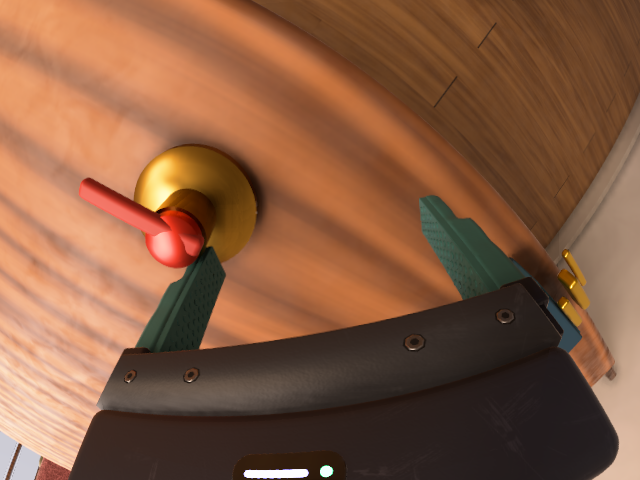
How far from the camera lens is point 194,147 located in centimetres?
14.7

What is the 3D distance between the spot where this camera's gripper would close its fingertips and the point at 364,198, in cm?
4.8

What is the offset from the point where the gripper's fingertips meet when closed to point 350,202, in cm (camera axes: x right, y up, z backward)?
(2.0, 2.2, -2.9)

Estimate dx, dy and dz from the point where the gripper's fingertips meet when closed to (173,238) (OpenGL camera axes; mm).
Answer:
(-64, 0, 27)

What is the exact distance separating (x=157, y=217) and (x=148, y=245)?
0.02m

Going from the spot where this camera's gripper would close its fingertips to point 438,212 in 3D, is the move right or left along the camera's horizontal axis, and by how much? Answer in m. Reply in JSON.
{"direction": "right", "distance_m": 0.053}

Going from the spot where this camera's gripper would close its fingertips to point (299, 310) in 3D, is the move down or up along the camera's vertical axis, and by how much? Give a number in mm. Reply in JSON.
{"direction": "down", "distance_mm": 52}

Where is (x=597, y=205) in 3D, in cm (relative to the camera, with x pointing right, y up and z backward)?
(135.2, 16.8, -103.8)

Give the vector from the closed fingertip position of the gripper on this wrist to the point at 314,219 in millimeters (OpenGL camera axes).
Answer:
(-1, 12, -32)

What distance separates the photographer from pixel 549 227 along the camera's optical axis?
116.5 centimetres

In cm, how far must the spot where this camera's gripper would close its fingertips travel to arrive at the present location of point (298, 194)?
3.6

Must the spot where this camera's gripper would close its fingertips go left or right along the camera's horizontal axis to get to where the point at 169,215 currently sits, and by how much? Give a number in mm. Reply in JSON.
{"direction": "left", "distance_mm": 66}

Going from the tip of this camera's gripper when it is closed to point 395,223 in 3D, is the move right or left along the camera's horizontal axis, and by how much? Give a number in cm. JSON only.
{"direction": "right", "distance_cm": 5.1}

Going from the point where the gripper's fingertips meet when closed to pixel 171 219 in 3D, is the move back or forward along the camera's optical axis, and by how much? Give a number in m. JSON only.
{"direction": "back", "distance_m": 0.028}

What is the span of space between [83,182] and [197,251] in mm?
65

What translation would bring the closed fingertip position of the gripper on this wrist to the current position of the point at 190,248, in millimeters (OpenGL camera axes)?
(-57, -5, 24)

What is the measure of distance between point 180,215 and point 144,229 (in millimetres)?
18

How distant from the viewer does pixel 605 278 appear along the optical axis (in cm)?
90.7

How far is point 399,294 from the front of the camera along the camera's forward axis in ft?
0.73

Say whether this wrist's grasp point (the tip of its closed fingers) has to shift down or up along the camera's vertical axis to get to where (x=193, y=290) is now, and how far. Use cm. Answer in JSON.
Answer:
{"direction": "down", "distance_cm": 2.3}
